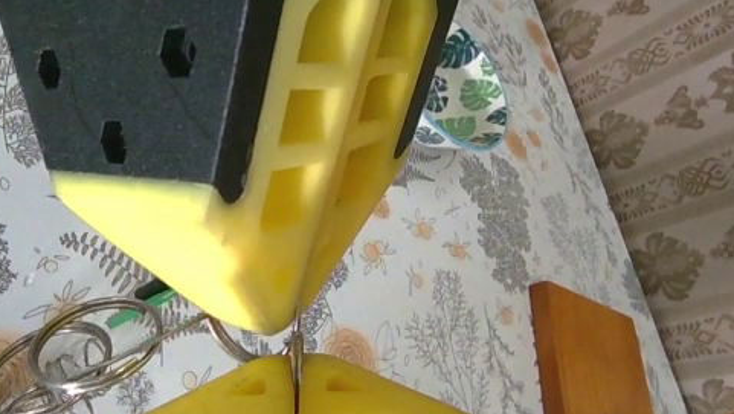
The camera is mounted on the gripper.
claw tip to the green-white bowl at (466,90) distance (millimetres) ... 437
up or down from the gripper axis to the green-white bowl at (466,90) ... down
